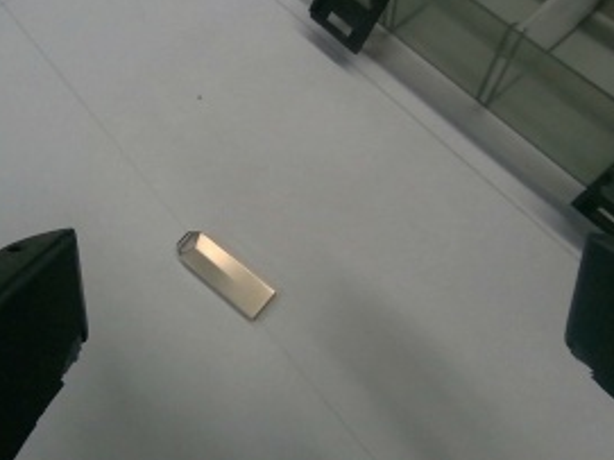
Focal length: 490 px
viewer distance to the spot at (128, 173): 18.6cm
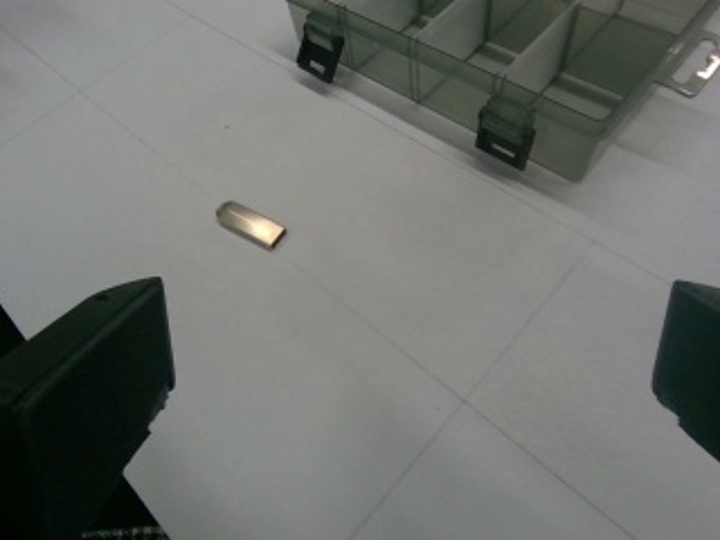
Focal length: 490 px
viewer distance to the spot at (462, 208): 23.1cm
